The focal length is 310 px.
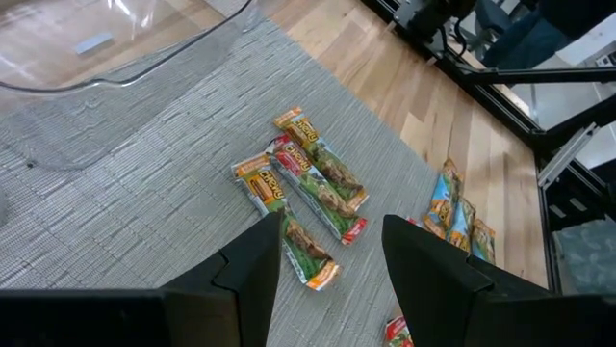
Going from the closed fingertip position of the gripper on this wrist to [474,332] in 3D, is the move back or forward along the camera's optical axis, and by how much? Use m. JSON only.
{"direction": "back", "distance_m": 0.050}

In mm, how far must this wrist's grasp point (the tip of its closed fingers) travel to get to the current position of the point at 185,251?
187

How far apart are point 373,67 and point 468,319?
529mm

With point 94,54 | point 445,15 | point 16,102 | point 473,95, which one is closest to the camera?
point 16,102

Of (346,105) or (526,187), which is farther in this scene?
(526,187)

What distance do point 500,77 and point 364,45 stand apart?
0.312 metres

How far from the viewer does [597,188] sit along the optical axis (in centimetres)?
74.3

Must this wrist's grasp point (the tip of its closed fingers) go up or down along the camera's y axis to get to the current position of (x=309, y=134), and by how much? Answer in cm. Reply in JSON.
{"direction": "up", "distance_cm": 6.8}

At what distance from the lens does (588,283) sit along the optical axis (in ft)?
7.357

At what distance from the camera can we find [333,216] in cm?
32.5

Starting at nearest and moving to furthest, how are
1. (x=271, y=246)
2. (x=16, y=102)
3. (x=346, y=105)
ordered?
1. (x=271, y=246)
2. (x=16, y=102)
3. (x=346, y=105)

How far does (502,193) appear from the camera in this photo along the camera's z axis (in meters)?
0.560

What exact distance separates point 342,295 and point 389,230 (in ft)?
0.739

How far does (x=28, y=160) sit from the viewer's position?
9.02 inches

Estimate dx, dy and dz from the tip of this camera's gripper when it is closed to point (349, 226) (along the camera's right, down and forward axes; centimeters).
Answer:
(3.2, 3.3, 22.2)

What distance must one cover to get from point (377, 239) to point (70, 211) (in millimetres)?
289

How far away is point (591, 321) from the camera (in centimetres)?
3.8

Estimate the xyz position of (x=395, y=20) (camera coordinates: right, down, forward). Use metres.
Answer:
(0.172, -0.317, 0.631)

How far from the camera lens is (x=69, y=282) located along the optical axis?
0.209 metres

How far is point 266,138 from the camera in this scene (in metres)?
0.348

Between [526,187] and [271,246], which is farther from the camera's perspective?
[526,187]

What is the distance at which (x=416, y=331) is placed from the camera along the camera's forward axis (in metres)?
0.082

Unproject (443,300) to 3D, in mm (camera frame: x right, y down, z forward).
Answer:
(30, 28, 69)

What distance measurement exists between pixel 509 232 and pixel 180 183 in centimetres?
51.0

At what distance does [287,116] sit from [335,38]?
236 mm

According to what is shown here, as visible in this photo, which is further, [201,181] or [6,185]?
[201,181]

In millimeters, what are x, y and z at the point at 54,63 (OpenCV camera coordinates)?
(-226, -100, 272)
